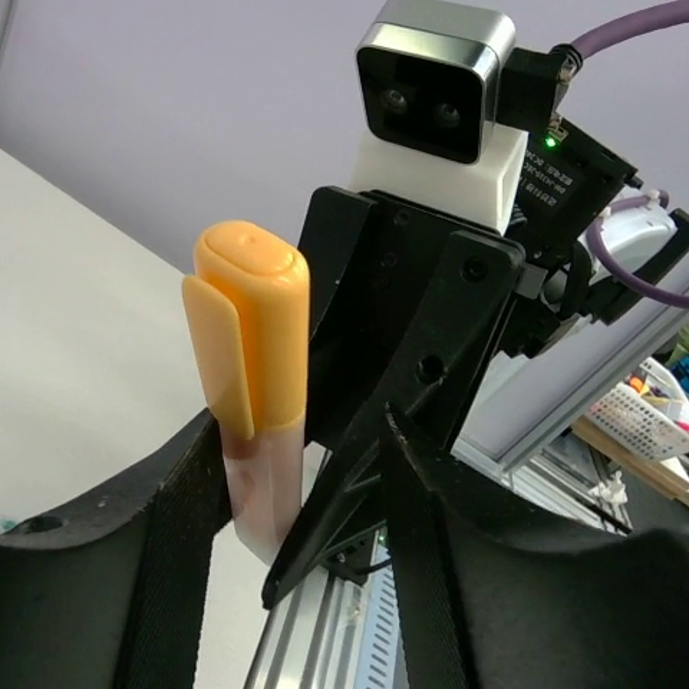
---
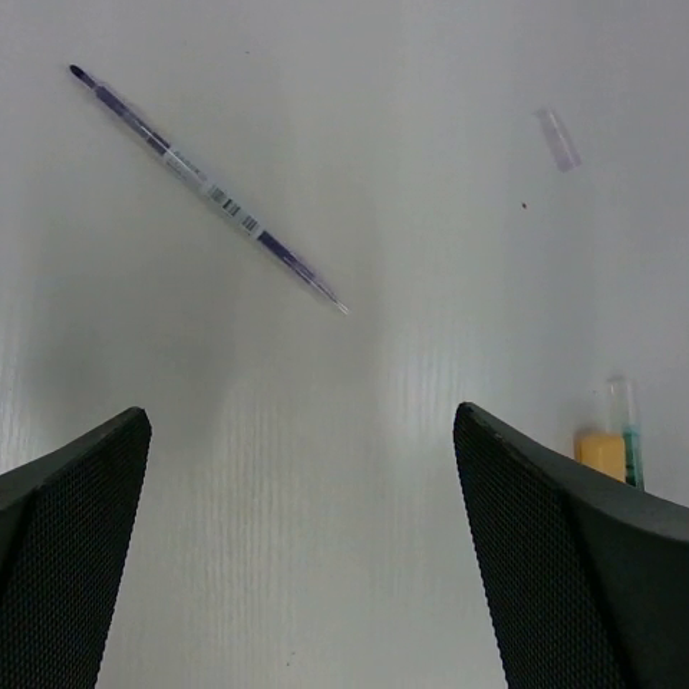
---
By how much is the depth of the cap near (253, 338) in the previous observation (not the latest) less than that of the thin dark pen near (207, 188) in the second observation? 12.2 cm
